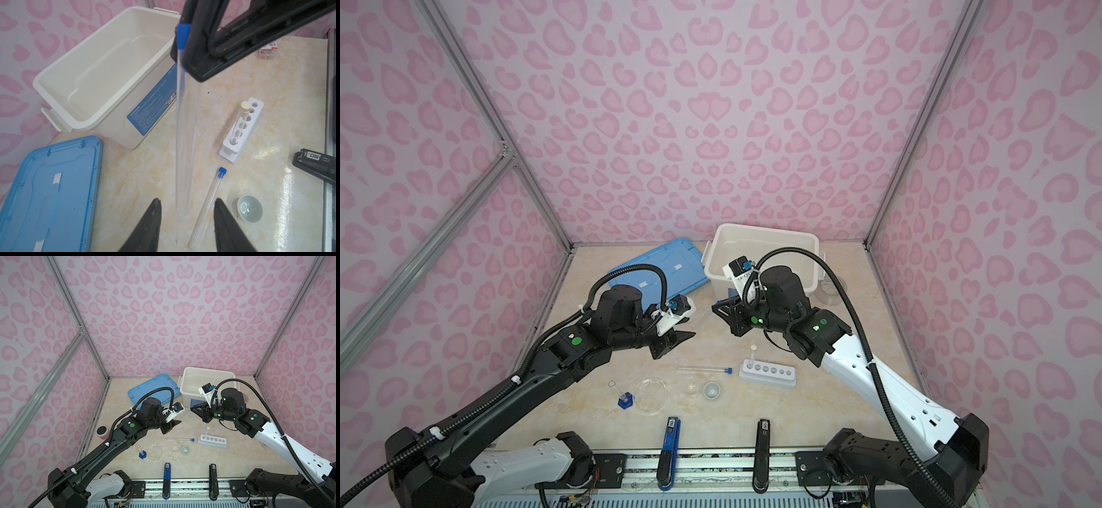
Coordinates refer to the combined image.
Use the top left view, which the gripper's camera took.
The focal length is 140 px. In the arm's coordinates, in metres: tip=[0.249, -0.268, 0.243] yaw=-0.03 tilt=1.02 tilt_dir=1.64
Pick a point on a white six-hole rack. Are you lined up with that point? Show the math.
White six-hole rack: at (230, 150)
Spot straight below the gripper: (203, 213)
Offset right in the image ≈ 0.067 m
Offset up in the image ≈ 0.106 m
Image right, in the arm's axes = (cos(yaw), sin(yaw)) = (cos(-0.03), sin(-0.03)) = (1.000, -0.030)
Image up, in the arm's axes = (-sin(yaw), cos(yaw)) = (0.030, 1.000)
Move = offset right * image right + offset up * image up = 0.067 * (1.000, -0.030) + 0.106 * (0.030, 1.000) = (0.070, 0.104) m
New position = tip + move = (0.249, -0.268) + (0.070, 0.104) = (0.319, -0.164) m
Distance to move = sqrt(0.070^2 + 0.104^2) = 0.125 m
Lined up (within 0.02 m)? 0.125 >= 0.02, so no
